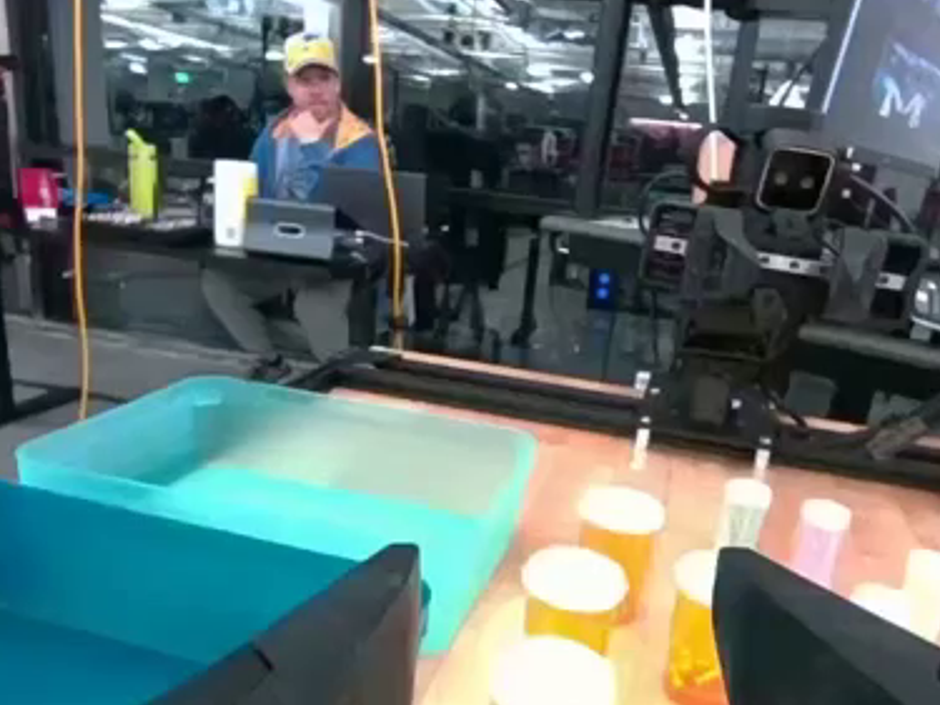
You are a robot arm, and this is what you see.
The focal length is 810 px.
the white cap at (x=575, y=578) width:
4.9 cm
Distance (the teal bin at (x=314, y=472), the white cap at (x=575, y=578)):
26.7 cm
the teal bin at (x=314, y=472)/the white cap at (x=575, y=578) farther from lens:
The teal bin
